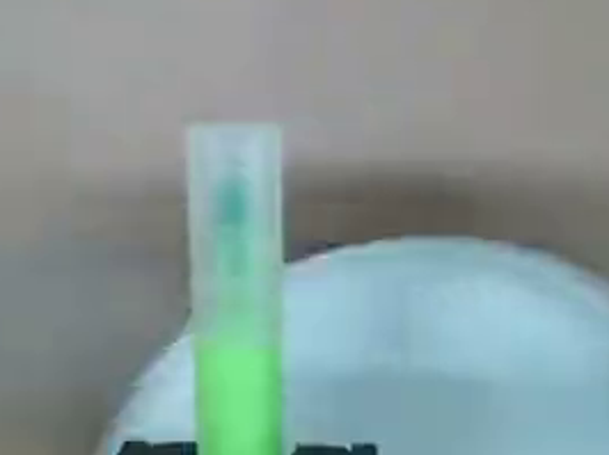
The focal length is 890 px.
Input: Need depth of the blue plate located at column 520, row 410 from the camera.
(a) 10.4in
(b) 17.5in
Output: (a) 10.4in
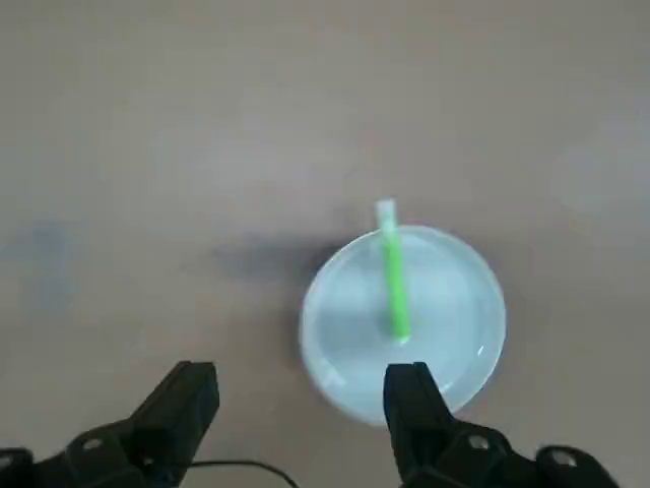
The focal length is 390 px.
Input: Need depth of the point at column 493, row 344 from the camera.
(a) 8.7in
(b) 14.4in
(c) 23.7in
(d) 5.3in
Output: (b) 14.4in
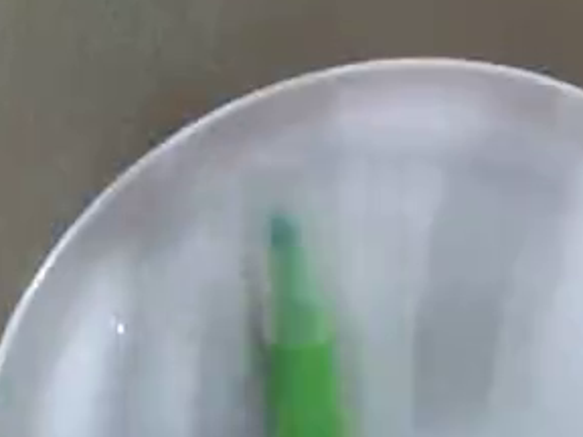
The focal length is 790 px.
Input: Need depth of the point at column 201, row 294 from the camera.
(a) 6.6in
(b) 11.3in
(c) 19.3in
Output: (a) 6.6in
